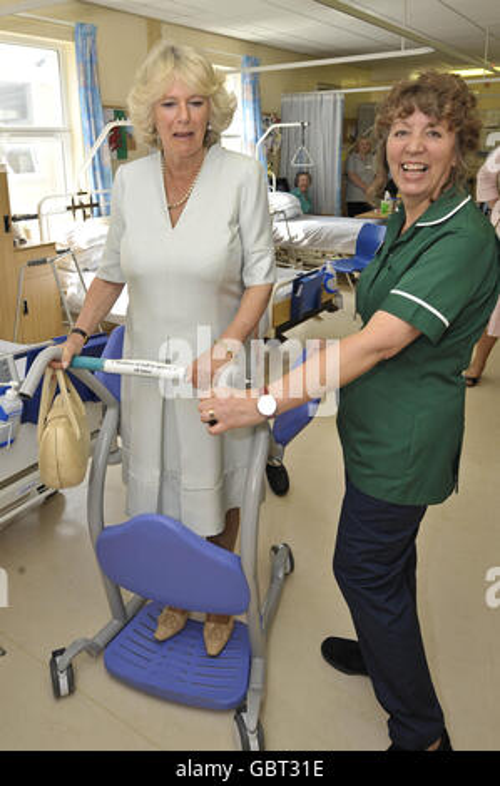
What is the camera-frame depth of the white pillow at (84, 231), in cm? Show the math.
Edges: (66, 238), (108, 229)
Real size across the line of sight ≈ 35.9 cm
Size in pixels = sqrt((108 - 66)^2 + (238 - 229)^2) = 43 px
Focal length ≈ 610 px
Distance = focal length * real size / size in pixels = 610 * 35.9 / 43 = 509.3 cm
